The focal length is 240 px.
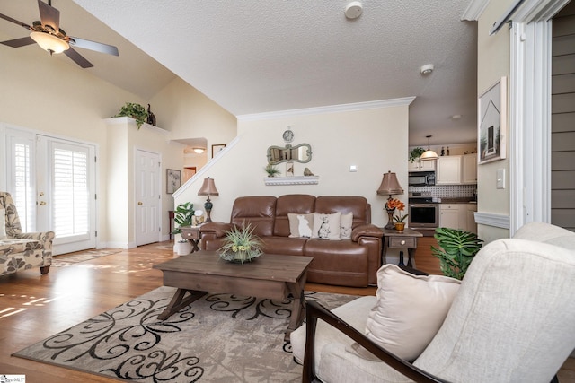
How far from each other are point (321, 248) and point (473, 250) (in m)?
1.51

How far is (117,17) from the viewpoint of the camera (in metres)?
1.98

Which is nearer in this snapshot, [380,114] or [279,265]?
[279,265]

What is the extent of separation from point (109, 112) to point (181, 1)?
4221mm

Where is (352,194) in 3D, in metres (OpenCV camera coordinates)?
(1.05, 0.04, 3.90)

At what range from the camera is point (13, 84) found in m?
3.55

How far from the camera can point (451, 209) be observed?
238 inches

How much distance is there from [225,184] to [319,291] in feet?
8.68

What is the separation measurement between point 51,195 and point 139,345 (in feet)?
12.6

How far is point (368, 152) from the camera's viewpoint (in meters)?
3.82

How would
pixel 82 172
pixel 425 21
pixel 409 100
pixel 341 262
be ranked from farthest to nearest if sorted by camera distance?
pixel 82 172 → pixel 409 100 → pixel 341 262 → pixel 425 21

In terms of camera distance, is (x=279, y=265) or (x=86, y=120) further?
(x=86, y=120)

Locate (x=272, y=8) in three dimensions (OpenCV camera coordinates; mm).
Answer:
(-116, -1438, 1899)

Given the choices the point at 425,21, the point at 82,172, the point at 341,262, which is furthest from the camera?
the point at 82,172

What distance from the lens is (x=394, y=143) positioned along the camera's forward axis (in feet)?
12.2

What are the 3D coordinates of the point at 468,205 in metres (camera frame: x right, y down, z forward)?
(4.43, 0.35, 5.92)

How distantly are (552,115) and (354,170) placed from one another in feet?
7.98

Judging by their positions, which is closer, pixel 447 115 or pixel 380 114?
pixel 380 114

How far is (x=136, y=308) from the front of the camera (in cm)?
222

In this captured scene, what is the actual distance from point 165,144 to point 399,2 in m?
5.40

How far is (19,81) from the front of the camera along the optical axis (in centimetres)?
362

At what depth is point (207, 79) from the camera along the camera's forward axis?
3.07 m

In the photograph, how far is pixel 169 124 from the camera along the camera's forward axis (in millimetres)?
5816
